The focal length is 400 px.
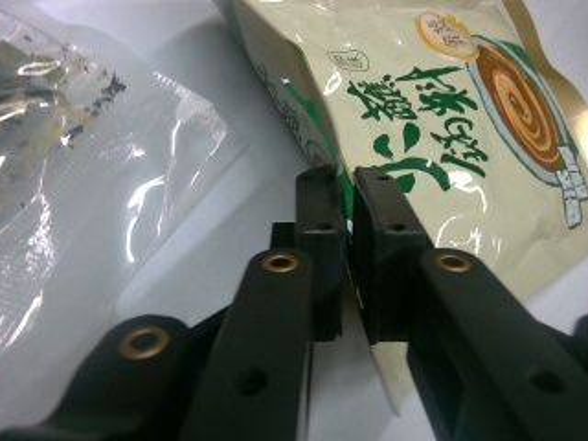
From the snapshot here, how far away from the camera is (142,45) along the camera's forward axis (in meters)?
0.12

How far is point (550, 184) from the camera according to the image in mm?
144

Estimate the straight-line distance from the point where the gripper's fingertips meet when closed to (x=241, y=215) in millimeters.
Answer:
25

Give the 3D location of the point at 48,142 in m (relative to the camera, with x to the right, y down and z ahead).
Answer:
(-0.053, -0.017, 0.088)

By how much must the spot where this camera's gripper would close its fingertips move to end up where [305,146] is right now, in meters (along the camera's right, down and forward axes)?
(-0.007, -0.017, 0.009)

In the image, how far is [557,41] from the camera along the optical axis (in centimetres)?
20.2

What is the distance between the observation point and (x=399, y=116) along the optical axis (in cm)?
12.9

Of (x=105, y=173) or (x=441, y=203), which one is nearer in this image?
(x=105, y=173)

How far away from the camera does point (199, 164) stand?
109 mm

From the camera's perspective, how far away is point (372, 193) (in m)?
0.09

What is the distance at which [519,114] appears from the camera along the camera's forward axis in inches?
5.92

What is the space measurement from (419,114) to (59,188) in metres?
0.11

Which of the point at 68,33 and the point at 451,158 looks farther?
the point at 451,158

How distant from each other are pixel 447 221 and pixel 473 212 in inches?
0.46

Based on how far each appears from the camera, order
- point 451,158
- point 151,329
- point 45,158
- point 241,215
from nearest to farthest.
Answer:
point 151,329
point 45,158
point 241,215
point 451,158

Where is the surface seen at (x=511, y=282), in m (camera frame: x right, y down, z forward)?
(0.076, 0.021, 0.134)

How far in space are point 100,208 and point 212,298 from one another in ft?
0.11

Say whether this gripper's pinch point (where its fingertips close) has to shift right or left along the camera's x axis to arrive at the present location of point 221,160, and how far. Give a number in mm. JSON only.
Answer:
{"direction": "left", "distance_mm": 31}

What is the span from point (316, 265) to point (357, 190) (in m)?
0.03

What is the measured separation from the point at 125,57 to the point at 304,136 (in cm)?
5.3

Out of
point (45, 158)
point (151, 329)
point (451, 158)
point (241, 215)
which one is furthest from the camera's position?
point (451, 158)

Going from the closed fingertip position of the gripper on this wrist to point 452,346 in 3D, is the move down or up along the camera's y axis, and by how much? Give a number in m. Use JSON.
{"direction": "down", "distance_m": 0.024}

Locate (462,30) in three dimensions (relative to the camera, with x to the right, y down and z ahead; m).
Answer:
(0.069, -0.078, 0.160)

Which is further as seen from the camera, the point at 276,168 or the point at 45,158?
the point at 276,168

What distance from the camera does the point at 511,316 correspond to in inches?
2.33

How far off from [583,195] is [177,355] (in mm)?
167

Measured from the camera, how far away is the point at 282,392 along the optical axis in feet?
0.16
